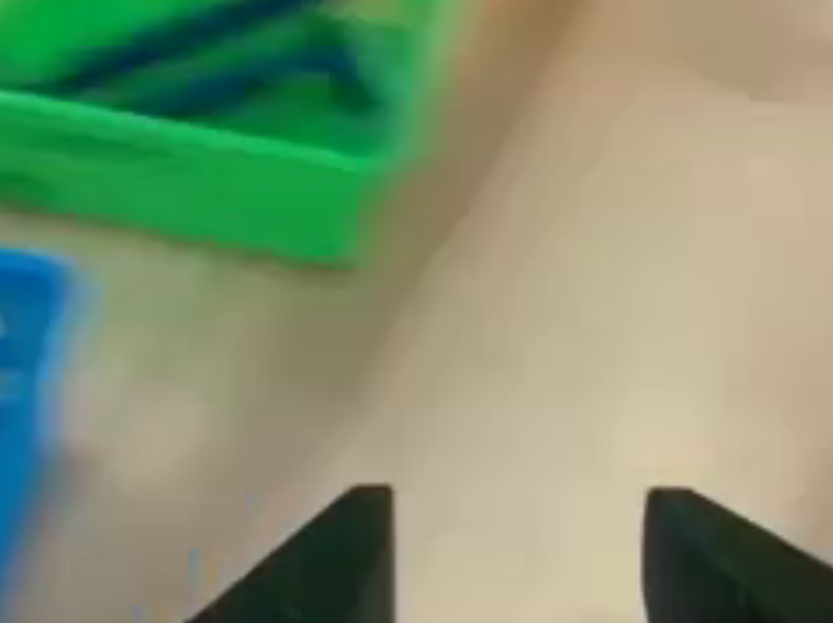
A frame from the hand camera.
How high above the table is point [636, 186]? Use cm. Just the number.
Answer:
0.0
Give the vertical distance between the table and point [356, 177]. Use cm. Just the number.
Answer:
5.2
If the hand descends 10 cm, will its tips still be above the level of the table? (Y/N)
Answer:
Y
